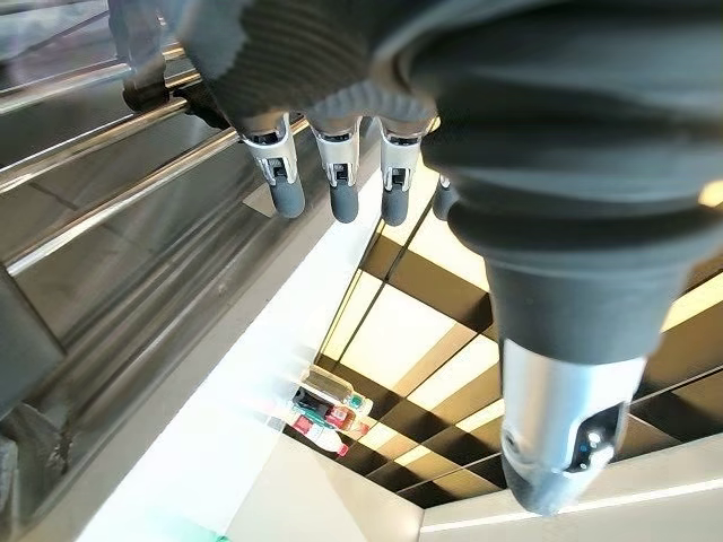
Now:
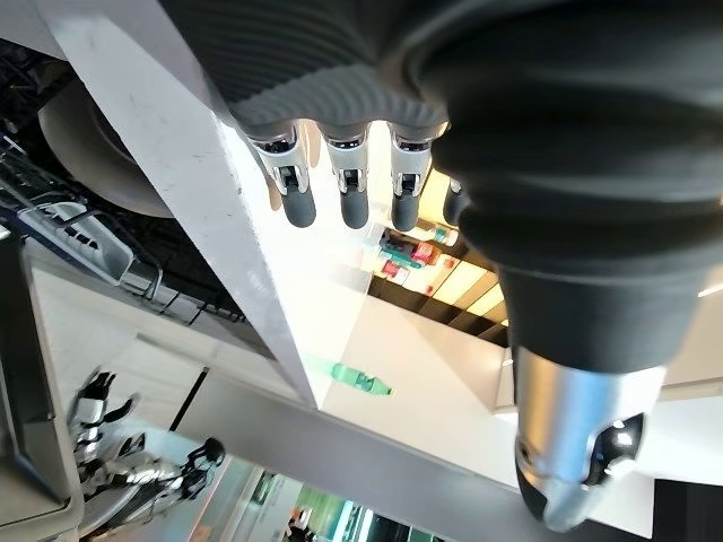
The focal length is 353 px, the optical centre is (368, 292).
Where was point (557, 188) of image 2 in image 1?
on the gripper
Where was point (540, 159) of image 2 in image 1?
on the gripper
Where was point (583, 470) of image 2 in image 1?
on the gripper
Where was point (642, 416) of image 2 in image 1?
on the gripper
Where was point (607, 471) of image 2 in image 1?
on the gripper
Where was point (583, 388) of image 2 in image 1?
on the gripper
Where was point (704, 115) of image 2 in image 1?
on the gripper
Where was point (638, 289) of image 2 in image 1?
on the gripper
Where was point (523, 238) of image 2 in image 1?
on the gripper
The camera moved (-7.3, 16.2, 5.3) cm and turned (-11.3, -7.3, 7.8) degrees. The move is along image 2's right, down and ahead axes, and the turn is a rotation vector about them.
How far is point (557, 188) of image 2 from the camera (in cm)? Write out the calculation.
Same point in image 1: it moves with the camera, so can't triangulate
Depth by eye ≈ 5.7 cm
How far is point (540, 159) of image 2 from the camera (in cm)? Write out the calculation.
Same point in image 1: it moves with the camera, so can't triangulate
Depth by eye ≈ 5.6 cm
